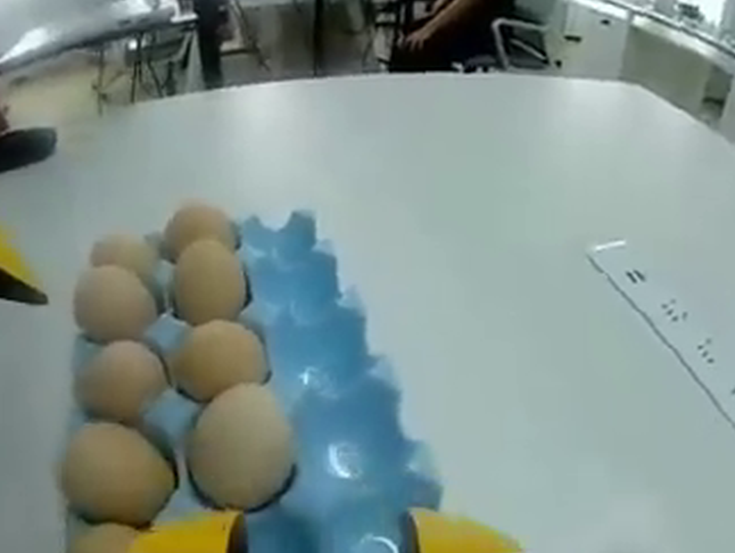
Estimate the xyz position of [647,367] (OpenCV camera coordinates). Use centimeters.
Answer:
(18.0, 5.6, 26.6)

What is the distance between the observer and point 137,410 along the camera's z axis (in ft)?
0.564

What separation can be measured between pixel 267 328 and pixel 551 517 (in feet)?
0.532

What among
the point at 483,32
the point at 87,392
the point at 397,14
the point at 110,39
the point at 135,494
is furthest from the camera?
the point at 397,14

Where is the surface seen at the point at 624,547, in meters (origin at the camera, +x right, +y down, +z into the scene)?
(0.107, 0.107, 0.151)

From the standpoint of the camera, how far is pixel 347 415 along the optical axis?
0.665 feet

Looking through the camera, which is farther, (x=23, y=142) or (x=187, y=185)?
(x=23, y=142)

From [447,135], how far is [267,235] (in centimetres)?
28.4

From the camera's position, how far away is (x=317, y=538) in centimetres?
15.5

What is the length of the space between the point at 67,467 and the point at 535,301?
28.3 cm

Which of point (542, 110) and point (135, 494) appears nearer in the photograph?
point (135, 494)

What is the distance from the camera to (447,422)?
232 millimetres

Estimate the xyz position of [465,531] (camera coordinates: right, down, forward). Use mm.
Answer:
(23, 56, 94)

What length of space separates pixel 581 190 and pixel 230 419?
406mm

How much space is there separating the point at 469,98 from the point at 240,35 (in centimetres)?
158.9

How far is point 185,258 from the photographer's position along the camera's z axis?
0.236 meters

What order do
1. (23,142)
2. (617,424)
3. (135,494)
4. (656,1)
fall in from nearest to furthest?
1. (135,494)
2. (617,424)
3. (23,142)
4. (656,1)

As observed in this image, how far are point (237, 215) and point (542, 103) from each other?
50.3 centimetres

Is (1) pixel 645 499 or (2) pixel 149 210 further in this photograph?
(2) pixel 149 210

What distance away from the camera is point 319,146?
1.521ft

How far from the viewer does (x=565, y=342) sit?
28.0cm

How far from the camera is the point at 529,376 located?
257 mm

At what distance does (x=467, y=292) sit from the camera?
0.310m
